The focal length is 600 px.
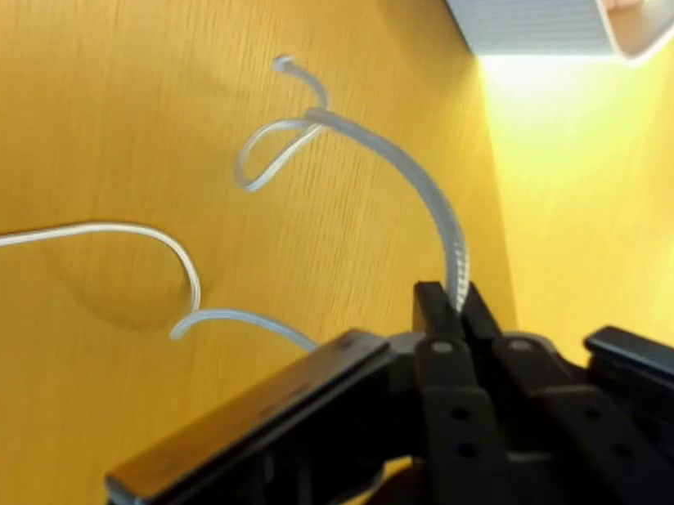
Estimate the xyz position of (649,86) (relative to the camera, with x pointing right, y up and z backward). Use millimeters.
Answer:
(335, 178, -639)

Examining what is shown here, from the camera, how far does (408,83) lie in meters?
0.51

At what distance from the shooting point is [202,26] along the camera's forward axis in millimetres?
429

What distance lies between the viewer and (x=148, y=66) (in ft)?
1.38

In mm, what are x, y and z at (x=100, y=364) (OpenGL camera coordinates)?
(-177, -84, -452)

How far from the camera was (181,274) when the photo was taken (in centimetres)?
46.4

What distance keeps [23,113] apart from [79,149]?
0.04 metres

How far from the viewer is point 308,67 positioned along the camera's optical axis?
18.49 inches

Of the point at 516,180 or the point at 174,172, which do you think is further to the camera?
the point at 516,180

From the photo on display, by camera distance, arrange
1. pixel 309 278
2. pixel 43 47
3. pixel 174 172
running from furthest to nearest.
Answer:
pixel 309 278 → pixel 174 172 → pixel 43 47

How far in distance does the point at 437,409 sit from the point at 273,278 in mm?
408

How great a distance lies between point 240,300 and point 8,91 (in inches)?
8.57

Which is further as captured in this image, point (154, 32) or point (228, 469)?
point (154, 32)

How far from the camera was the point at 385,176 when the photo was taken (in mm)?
522

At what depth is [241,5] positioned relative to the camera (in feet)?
1.44

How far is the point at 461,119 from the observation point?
1.782 ft

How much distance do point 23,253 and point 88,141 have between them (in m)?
0.09
